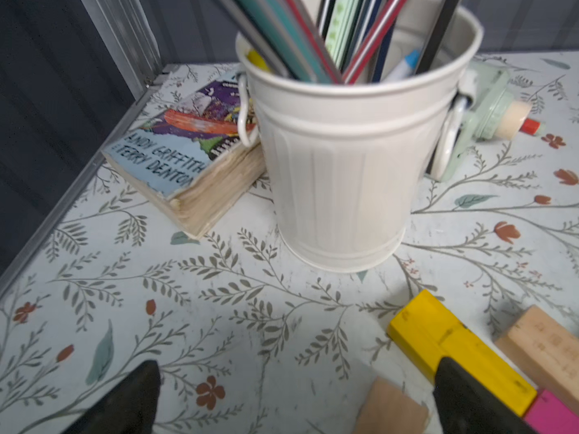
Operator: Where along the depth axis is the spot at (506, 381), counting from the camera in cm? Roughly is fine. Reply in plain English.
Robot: Estimated at 12 centimetres.
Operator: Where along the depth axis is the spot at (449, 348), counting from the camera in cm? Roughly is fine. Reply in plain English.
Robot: Estimated at 13 centimetres.
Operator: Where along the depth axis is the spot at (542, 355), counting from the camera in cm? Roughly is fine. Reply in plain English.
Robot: Estimated at 13 centimetres.
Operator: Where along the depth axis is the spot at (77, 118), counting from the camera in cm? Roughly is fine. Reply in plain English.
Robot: Estimated at 33 centimetres.
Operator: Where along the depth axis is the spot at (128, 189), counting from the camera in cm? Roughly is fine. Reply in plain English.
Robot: Estimated at 24 centimetres.
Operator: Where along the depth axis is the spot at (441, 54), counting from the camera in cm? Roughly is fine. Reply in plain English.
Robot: Estimated at 12 centimetres.
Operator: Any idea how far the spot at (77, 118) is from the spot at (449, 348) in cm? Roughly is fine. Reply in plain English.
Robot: They're about 41 centimetres apart.
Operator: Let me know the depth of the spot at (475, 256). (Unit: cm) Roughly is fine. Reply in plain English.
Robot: 17 centimetres.
